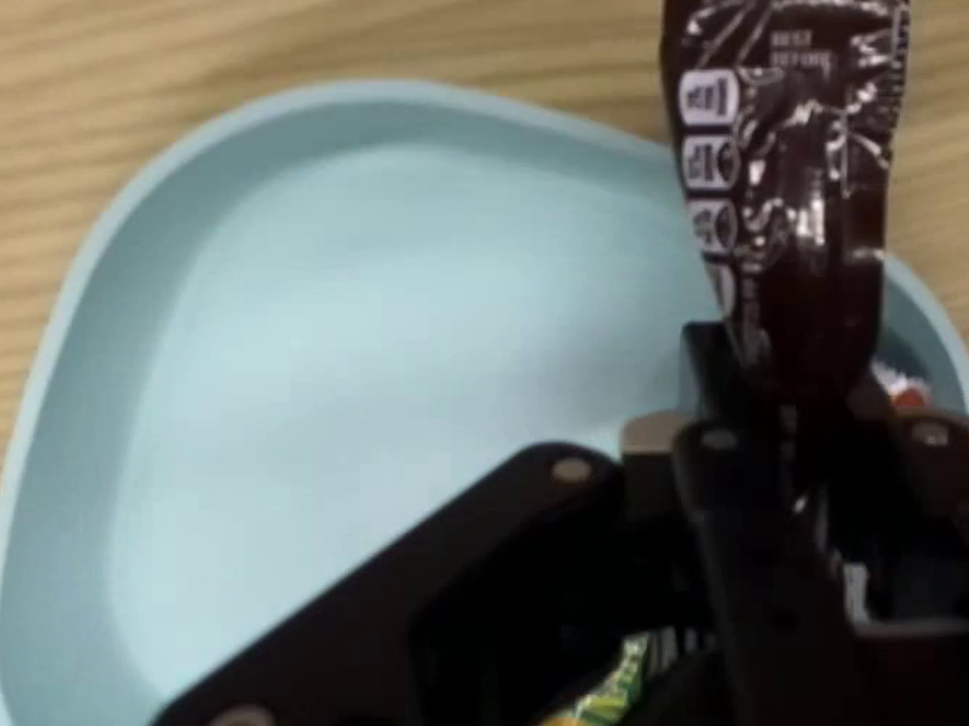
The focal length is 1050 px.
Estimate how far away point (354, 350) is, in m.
0.225
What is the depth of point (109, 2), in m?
0.198
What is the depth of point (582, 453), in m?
0.123
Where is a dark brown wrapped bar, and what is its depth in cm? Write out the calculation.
Position in the image: (797, 164)
Edges: (674, 146), (889, 176)
Size in the image = sqrt((889 - 674)**2 + (176 - 146)**2) = 217 px
Real size ~ 2.9 cm
Distance from the camera = focal length * real size / size in the image = 1050 * 2.9 / 217 = 14.0 cm
